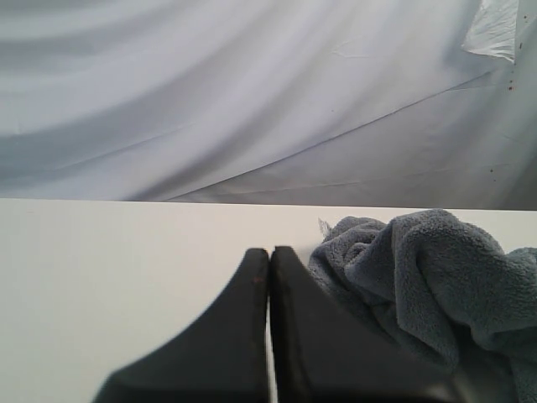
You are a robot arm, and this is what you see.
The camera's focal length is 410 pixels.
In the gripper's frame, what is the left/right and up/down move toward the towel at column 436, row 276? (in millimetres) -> 91 mm to the right and 56 mm down
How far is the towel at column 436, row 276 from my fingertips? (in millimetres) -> 143 mm
